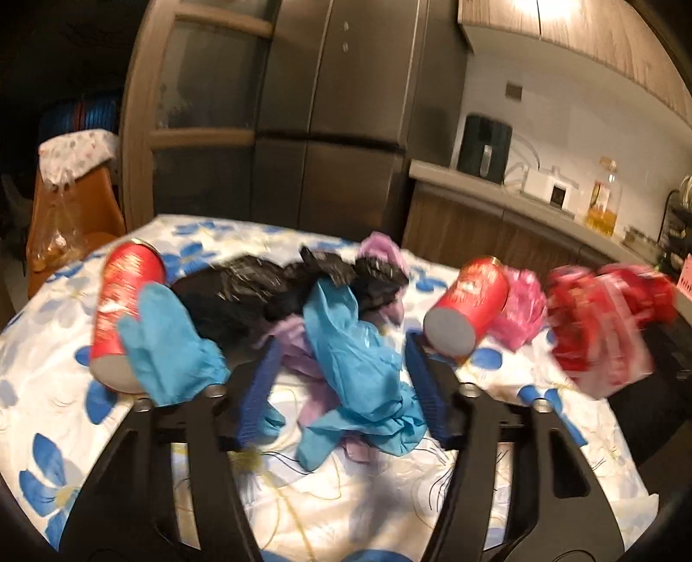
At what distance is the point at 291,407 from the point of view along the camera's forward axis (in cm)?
15.2

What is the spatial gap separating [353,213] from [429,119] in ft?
1.517

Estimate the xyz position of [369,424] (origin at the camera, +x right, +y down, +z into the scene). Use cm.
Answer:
(1.5, 8.2, 12.8)

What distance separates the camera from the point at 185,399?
0.108 meters

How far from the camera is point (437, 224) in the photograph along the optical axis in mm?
843

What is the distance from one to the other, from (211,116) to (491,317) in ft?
4.059

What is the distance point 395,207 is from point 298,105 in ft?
1.804

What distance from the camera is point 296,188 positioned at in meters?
0.978

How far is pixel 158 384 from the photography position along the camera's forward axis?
0.104m

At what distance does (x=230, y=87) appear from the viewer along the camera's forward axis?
0.896 m

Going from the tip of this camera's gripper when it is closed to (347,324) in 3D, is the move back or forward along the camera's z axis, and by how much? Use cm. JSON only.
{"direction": "forward", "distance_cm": 2.2}

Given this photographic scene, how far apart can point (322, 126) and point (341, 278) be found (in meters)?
0.843

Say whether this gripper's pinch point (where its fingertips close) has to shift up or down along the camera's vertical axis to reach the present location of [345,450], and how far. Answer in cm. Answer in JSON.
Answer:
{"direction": "down", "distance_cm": 6.8}

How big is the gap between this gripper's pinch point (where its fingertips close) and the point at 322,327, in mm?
25

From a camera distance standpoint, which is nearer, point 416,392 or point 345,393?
point 416,392

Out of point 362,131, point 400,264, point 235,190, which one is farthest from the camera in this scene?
point 235,190

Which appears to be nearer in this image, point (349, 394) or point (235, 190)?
point (349, 394)

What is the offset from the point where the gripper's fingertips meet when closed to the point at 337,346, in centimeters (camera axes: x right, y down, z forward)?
(-0.3, 0.4, 1.1)

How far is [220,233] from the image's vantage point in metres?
0.386

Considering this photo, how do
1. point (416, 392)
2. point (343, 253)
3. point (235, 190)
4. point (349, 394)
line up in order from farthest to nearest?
point (235, 190) → point (343, 253) → point (349, 394) → point (416, 392)

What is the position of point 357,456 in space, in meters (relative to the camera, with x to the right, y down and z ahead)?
(0.009, 0.105, 0.126)

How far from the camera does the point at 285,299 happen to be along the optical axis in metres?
0.155

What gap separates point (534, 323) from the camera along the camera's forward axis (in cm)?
25.7

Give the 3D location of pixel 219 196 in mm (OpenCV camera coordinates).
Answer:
(-581, -373, 1106)

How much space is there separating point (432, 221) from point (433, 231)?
3.3 centimetres

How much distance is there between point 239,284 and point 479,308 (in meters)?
0.180

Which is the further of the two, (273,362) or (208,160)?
(208,160)
